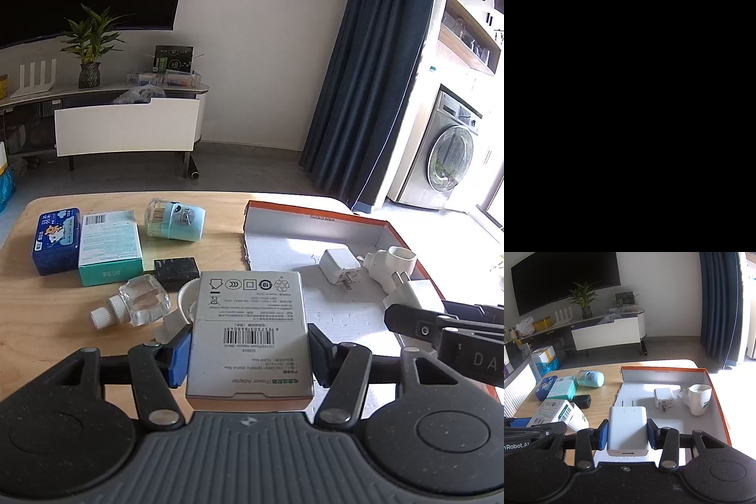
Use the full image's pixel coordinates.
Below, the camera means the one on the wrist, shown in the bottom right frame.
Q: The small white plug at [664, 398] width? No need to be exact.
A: Roughly 4 cm
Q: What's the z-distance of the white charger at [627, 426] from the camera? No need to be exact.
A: Roughly 12 cm
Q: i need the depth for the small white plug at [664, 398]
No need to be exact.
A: Roughly 29 cm
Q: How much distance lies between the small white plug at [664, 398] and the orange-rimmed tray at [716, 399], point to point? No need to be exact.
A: Roughly 11 cm
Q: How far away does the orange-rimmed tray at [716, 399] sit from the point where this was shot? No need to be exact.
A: Roughly 25 cm
